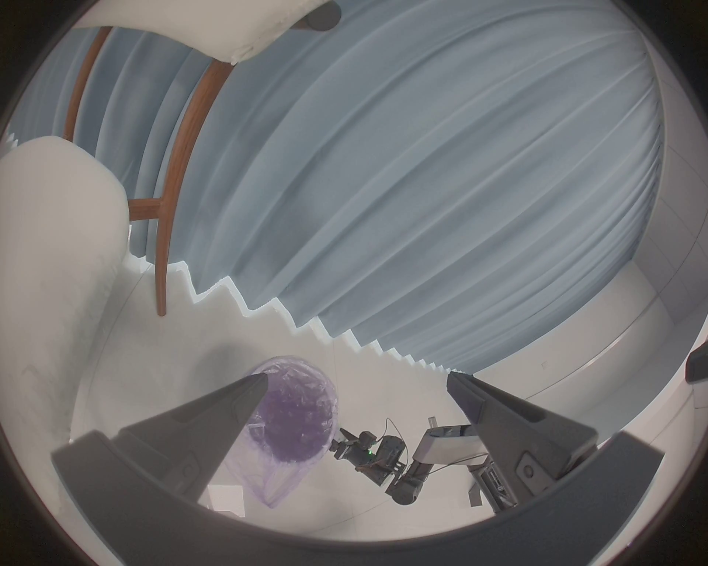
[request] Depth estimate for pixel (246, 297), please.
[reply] 62.0 cm
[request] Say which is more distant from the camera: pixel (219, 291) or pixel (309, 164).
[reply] Pixel (219, 291)
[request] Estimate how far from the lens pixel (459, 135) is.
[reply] 37.3 cm
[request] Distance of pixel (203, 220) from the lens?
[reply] 42.3 cm
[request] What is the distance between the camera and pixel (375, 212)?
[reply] 50.8 cm
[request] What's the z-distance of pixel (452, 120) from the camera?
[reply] 28.2 cm
